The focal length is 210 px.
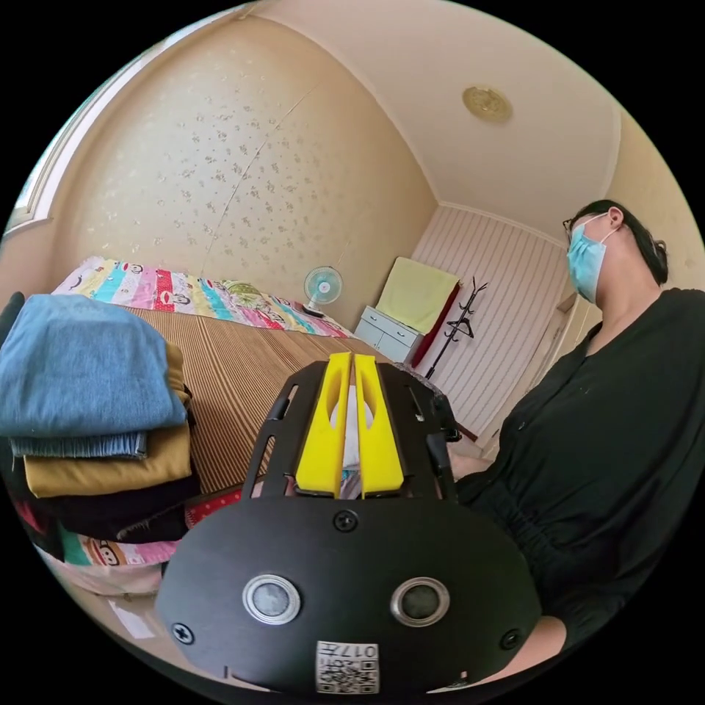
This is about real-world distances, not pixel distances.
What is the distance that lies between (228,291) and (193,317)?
70.9 cm

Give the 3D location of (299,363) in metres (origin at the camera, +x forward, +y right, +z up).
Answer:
(0.936, -0.255, -0.014)

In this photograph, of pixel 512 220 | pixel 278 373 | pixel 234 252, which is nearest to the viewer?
pixel 278 373

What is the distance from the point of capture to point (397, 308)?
9.863 feet

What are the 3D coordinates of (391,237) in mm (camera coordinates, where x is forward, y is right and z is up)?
(2701, 544, 1803)

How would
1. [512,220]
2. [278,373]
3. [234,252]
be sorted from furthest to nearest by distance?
[512,220] → [234,252] → [278,373]

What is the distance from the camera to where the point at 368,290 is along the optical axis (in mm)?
3023

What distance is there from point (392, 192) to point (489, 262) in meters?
1.744

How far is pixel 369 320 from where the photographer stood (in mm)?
3070

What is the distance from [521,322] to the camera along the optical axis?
7.683 ft

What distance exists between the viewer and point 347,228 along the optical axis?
6.882ft

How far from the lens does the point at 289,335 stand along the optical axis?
119.5 centimetres

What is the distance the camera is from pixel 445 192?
8.279 feet

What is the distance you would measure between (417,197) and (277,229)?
2.338 metres

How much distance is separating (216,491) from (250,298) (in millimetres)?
1406

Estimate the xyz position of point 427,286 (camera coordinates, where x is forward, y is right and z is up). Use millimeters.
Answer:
(2758, 1049, 1072)

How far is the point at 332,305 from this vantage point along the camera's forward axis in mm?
2639

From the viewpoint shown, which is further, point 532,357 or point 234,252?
point 532,357

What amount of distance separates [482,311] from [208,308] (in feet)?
10.447

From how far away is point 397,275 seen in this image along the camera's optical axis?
300.8cm

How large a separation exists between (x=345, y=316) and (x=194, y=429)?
2719 mm

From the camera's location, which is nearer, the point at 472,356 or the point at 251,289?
the point at 251,289

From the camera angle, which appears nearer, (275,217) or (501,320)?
(275,217)
